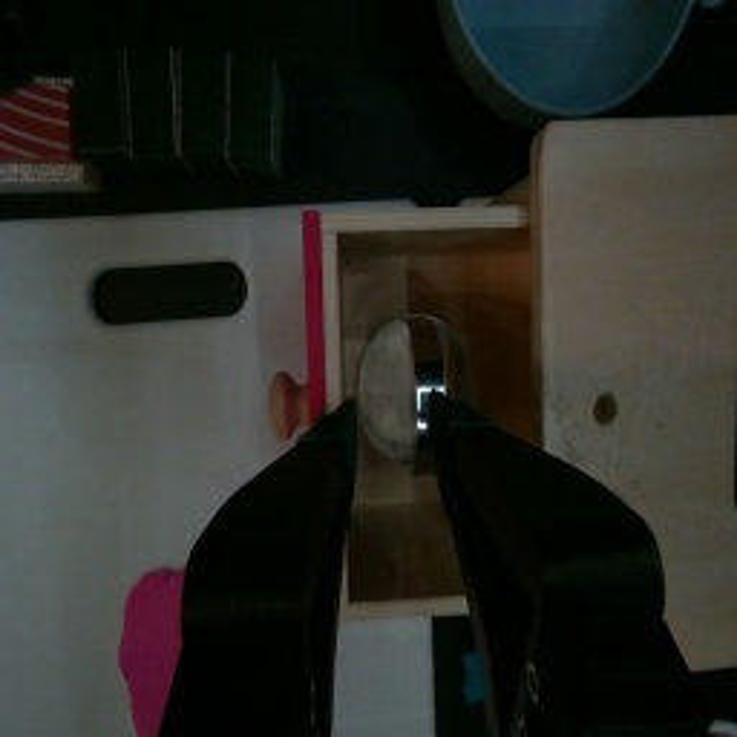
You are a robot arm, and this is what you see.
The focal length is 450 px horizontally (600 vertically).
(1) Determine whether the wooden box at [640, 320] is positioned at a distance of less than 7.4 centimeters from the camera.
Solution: No.
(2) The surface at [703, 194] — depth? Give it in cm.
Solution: About 15.3 centimeters.
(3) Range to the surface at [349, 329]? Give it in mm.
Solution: About 248 millimeters.
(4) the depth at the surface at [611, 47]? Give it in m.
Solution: About 0.244 meters.
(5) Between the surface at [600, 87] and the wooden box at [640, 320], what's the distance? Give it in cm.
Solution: About 13.3 centimeters.
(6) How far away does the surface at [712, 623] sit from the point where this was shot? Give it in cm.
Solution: About 16.3 centimeters.
